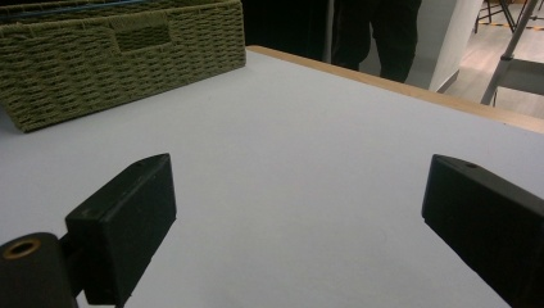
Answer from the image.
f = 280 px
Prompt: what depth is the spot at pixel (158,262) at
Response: 208 mm

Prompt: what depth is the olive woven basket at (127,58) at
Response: 406 mm

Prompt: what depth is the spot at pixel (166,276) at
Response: 199 mm

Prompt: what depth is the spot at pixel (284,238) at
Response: 225 mm

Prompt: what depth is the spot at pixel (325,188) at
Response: 271 mm

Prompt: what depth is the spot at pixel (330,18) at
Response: 1606 mm

